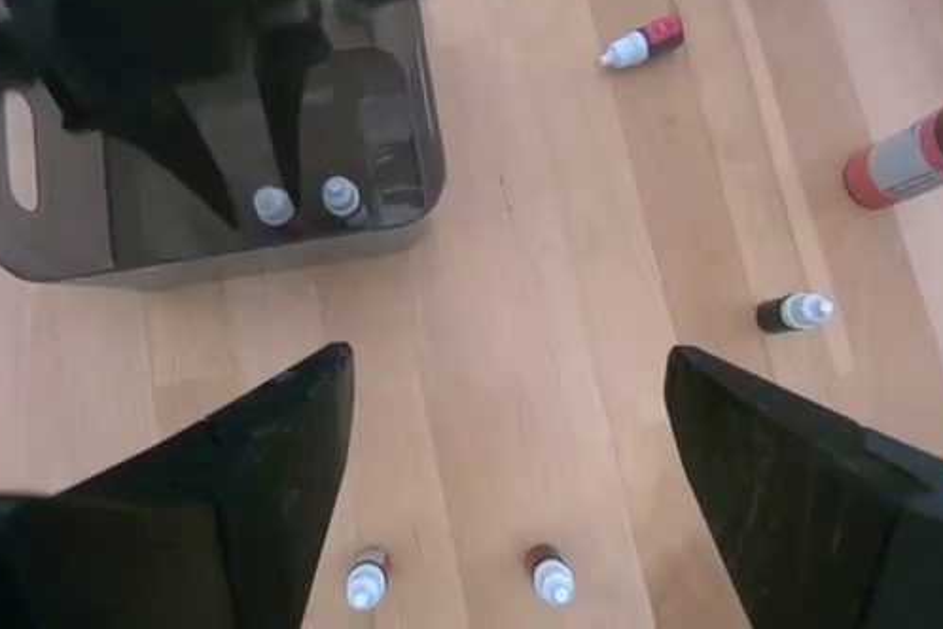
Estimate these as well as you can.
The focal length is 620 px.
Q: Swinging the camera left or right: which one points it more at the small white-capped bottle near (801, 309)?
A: Right
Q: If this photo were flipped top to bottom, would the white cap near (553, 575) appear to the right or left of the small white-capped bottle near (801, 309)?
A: Left
